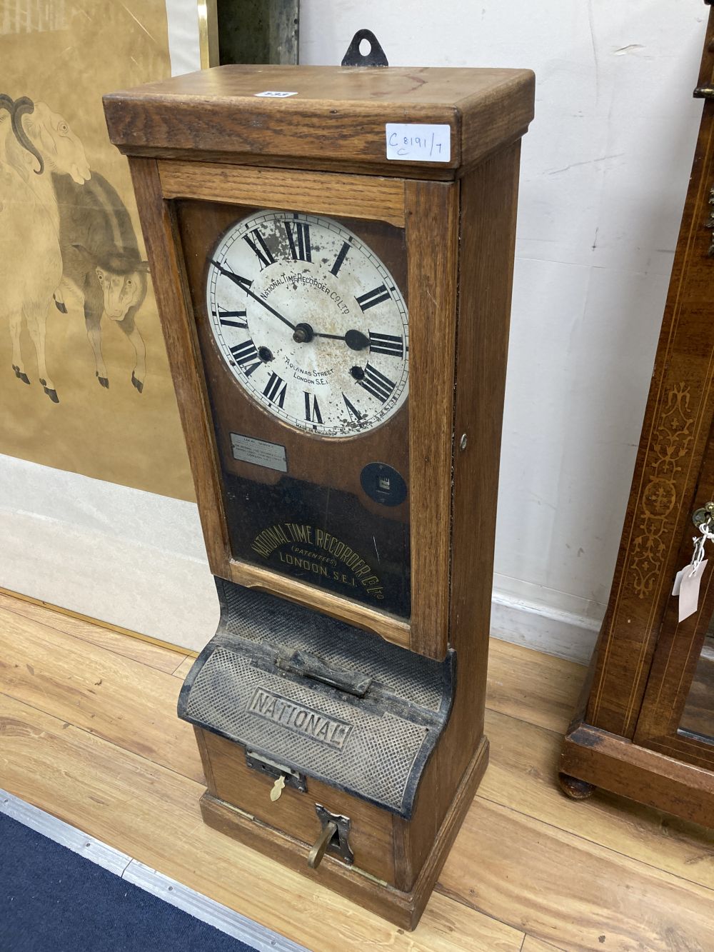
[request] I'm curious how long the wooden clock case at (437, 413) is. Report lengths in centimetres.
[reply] 84.0 cm.
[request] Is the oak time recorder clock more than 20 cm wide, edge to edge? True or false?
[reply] True.
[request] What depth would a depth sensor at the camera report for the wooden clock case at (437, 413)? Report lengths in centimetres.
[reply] 109.4 cm.
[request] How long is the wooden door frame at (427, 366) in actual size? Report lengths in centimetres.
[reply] 50.0 cm.
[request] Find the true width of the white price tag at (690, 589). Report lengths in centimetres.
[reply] 2.7 cm.
